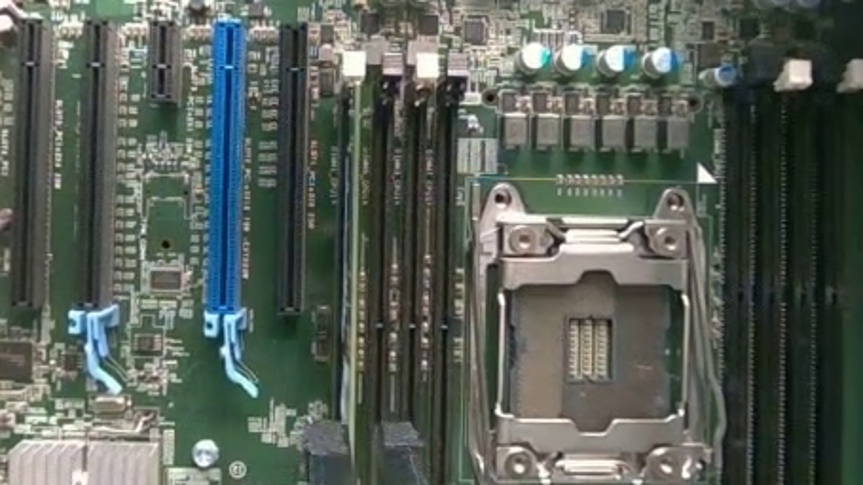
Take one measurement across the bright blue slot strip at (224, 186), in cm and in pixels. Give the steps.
Physical size ≈ 10.9 cm
Edges: (219, 22), (231, 379)
Size in the image = sqrt((231 - 219)^2 + (379 - 22)^2) = 357 px
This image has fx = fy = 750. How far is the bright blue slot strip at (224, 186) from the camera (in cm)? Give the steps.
Distance from the camera = focal length * physical size / size in the image = 750 * 10.9 / 357 = 22.9 cm
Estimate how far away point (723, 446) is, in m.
0.24
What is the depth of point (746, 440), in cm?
23.6
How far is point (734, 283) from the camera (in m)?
0.24
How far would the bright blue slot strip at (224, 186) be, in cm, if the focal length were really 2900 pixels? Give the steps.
Distance from the camera = focal length * physical size / size in the image = 2900 * 10.9 / 357 = 88.5 cm
